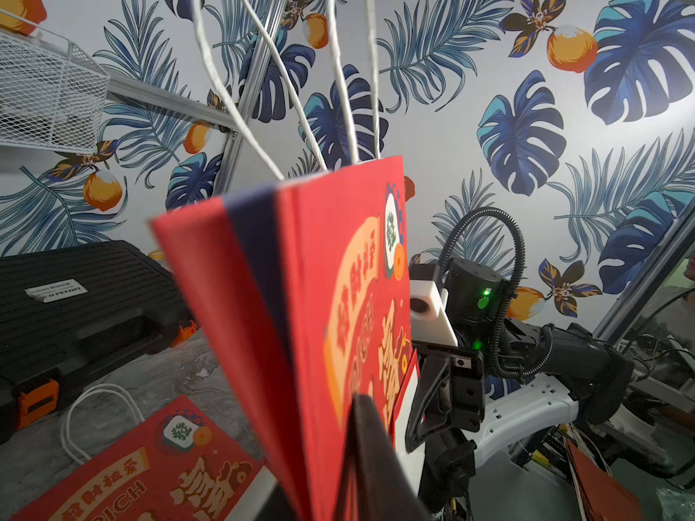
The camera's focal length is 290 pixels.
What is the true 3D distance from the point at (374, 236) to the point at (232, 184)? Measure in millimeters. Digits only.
875
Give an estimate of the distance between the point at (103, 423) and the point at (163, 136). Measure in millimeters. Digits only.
536
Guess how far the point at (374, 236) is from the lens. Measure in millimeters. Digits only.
111
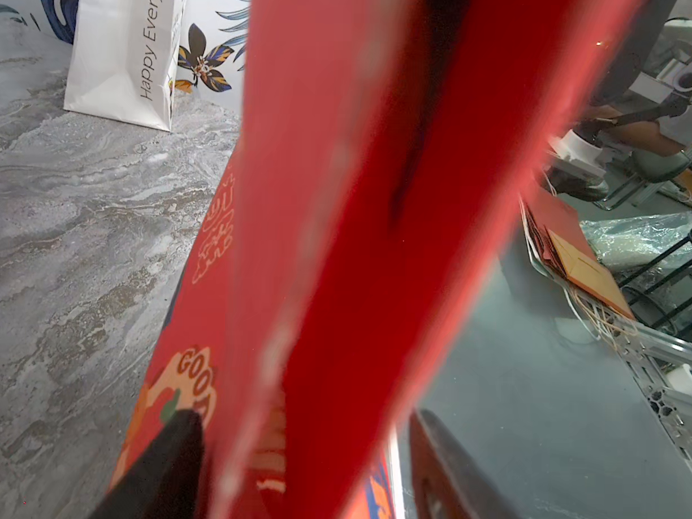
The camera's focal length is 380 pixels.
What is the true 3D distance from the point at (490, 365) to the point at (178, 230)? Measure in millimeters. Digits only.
412
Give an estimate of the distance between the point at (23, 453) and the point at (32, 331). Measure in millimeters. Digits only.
88
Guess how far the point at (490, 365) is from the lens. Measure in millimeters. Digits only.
511
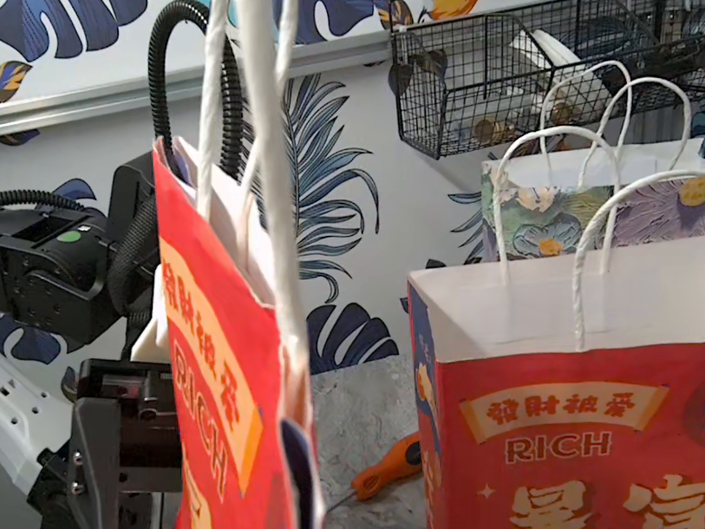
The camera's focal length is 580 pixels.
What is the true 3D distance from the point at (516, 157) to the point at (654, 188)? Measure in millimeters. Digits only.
167
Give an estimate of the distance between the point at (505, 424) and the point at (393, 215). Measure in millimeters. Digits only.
517
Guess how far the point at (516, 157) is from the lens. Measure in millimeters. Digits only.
670
